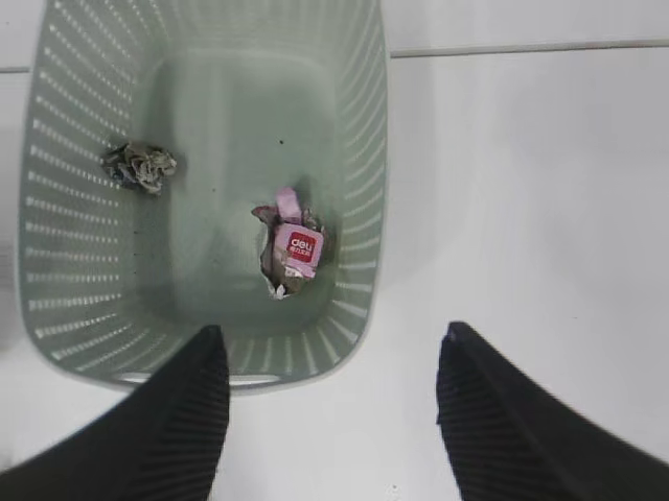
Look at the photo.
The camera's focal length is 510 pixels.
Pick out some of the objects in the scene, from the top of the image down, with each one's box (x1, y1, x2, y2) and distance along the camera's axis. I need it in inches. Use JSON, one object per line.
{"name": "green plastic basket", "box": [18, 0, 387, 389], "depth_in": 12.4}
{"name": "crumpled dark wrapper", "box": [102, 141, 177, 196], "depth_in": 11.0}
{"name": "crumpled dark wrapper", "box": [252, 206, 327, 301], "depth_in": 11.1}
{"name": "pink deli package", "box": [275, 224, 324, 279], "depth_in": 11.1}

